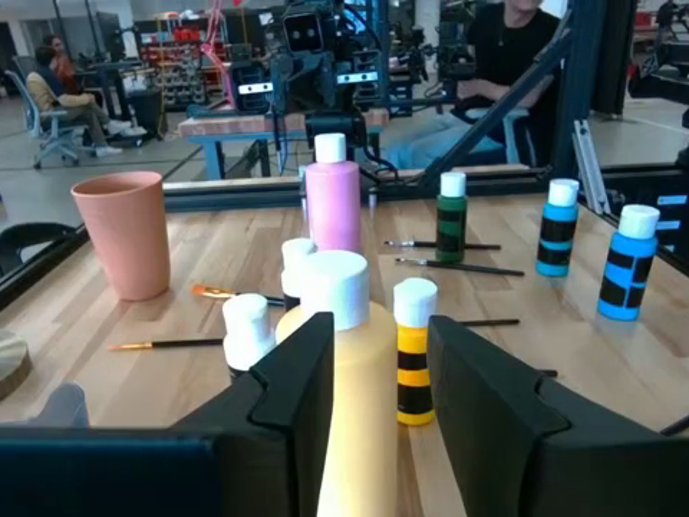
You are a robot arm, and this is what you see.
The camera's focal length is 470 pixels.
Q: Tell me how far into the scene the spot at pixel (378, 55) sits, measured from the camera. In mm, please.
A: About 532 mm.
Q: Could you check if the spot at pixel (52, 407) is closer to the camera than 200 mm? (yes/no)
A: No.
Q: What distance separates the spot at pixel (253, 348) from the camera? In mm, please.
A: About 277 mm.
